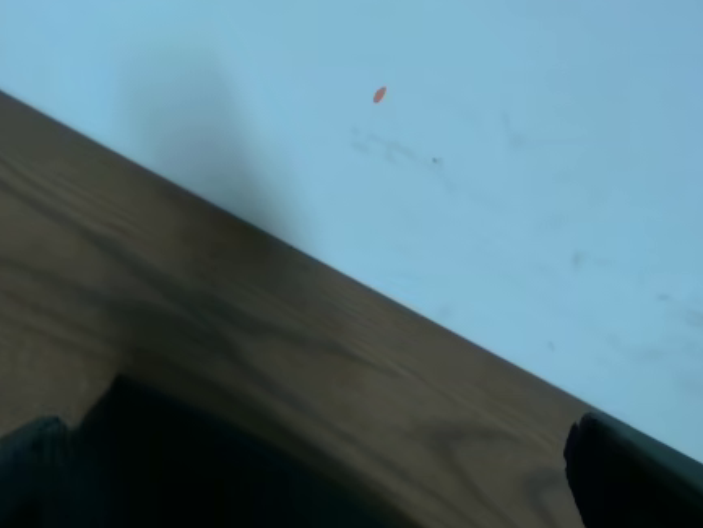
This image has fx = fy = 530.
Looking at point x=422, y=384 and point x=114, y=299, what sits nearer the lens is point x=114, y=299.
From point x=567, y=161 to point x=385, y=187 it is 5 in.
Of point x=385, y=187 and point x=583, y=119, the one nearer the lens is point x=583, y=119.
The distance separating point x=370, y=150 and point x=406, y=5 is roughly 4 in.
